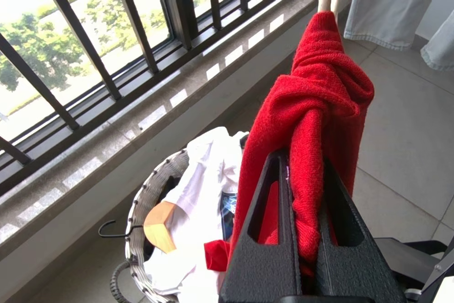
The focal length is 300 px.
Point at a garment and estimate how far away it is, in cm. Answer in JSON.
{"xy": [181, 278], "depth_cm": 58.4}
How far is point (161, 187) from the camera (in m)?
0.722
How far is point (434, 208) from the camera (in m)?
1.049
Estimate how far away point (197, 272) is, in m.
0.587
